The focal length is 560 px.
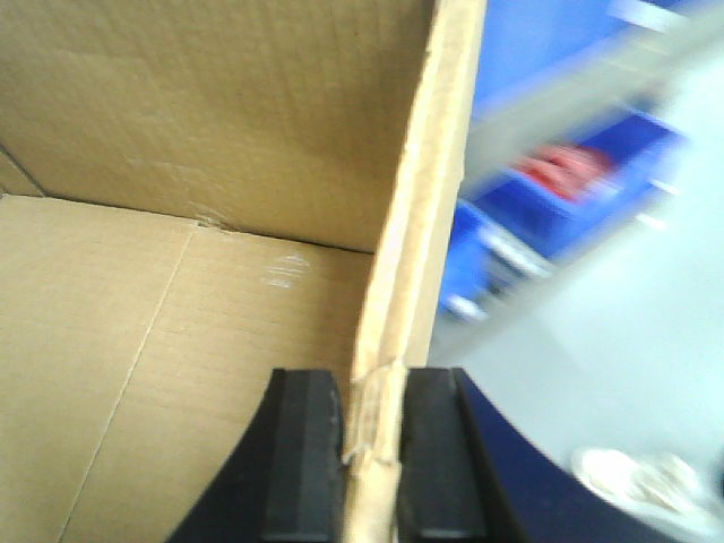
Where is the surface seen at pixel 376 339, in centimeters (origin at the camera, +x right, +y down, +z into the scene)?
(0.3, 1.7, 11.0)

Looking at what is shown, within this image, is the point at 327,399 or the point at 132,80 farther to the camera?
the point at 132,80

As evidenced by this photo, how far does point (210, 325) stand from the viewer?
0.325m

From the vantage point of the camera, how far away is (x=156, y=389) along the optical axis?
308mm

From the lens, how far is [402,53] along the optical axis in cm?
20.3

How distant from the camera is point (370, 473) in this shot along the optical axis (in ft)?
0.298

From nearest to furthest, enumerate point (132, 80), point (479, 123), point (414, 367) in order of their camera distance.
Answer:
point (414, 367) < point (132, 80) < point (479, 123)

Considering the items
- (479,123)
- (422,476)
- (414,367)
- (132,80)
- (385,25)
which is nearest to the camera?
(422,476)

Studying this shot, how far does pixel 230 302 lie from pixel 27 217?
15.2 cm

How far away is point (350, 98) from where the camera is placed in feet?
0.753

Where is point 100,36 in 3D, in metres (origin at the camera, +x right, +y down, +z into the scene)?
(-0.104, -0.087, 0.225)

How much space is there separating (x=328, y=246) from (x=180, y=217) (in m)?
0.101

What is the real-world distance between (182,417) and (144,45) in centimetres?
18.6

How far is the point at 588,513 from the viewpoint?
0.067 meters

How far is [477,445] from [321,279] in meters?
0.251

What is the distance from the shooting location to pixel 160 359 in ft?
1.039

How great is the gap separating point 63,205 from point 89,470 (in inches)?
6.91

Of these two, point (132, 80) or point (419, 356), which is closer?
point (419, 356)

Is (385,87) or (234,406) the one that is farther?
(234,406)

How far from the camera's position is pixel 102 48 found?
23.0 cm

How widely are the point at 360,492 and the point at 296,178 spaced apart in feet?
0.707

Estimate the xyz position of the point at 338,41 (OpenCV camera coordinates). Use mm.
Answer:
(-8, -77, 204)

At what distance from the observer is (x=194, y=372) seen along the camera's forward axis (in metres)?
0.311
